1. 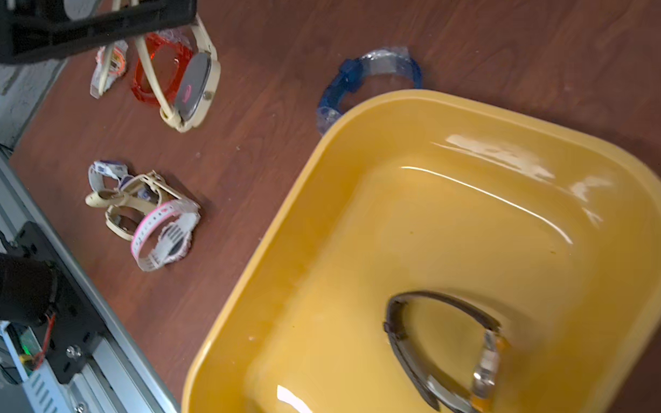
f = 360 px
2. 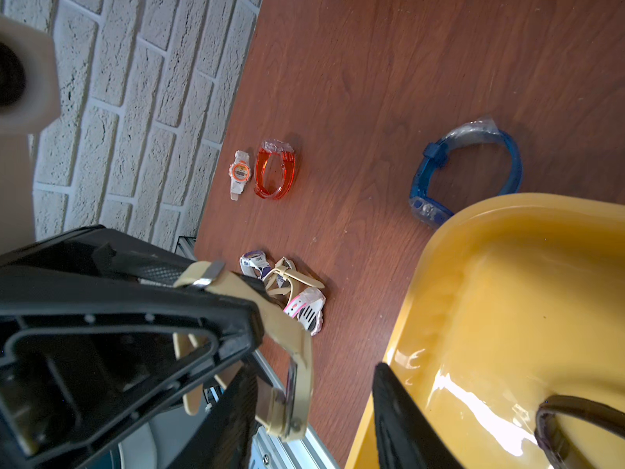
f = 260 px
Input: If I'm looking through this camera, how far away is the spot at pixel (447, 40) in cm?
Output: 21.9 cm
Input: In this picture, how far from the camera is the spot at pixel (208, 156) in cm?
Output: 56.4 cm
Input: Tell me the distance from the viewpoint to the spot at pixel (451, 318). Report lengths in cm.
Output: 19.1 cm
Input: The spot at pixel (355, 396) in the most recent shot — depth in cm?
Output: 24.7 cm
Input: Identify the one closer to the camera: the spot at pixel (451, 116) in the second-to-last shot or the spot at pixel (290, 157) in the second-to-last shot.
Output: The spot at pixel (451, 116) in the second-to-last shot
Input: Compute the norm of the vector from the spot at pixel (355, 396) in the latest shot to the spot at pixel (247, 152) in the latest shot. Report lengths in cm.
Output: 35.0 cm
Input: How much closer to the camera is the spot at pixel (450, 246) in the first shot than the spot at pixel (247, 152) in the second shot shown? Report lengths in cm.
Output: 17.7 cm
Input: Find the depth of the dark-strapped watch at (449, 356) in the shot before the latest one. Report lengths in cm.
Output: 22.7 cm
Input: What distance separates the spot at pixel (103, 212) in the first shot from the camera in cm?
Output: 34.8 cm
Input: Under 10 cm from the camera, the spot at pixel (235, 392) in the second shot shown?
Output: Yep
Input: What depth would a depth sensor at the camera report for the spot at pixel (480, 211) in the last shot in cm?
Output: 13.8 cm
